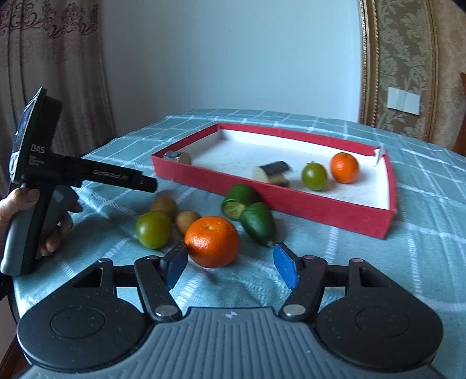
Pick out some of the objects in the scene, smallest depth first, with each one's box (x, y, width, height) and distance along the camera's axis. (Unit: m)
1. orange fruit: [184, 216, 55, 52]; 0.154 m
2. green round fruit: [136, 211, 36, 38]; 0.182 m
3. brown round fruit: [175, 211, 25, 25]; 0.197 m
4. brown round fruit: [151, 195, 27, 26]; 0.220 m
5. green round fruit: [301, 162, 26, 29]; 0.250 m
6. orange fruit: [330, 152, 29, 32]; 0.257 m
7. red white tray: [151, 123, 246, 115]; 0.356 m

